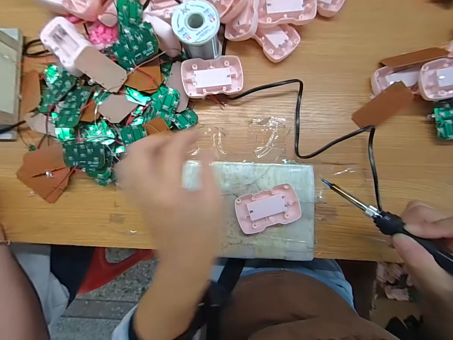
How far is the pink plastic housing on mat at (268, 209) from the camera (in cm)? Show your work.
Edge pixels: (236, 218), (298, 199)
Physical size ≈ 9.4 cm
Apparent size = sqrt((298 - 236)^2 + (218 - 199)^2) = 65 px
Focal length ≈ 200 px
Depth = focal length * physical size / apparent size = 200 * 9.4 / 65 = 28.9 cm
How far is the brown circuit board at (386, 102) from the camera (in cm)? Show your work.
Edge pixels: (357, 126), (409, 88)
Physical size ≈ 9.4 cm
Apparent size = sqrt((409 - 357)^2 + (126 - 88)^2) = 64 px
Depth = focal length * physical size / apparent size = 200 * 9.4 / 64 = 29.4 cm
